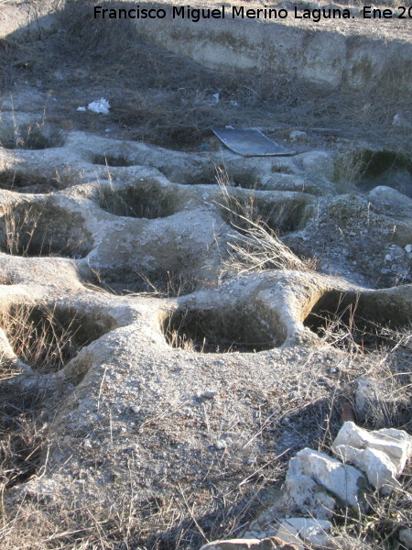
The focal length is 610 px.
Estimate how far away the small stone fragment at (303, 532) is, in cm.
228.9
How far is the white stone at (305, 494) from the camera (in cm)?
244.7
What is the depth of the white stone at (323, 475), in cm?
245.9
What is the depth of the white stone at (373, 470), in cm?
245.5
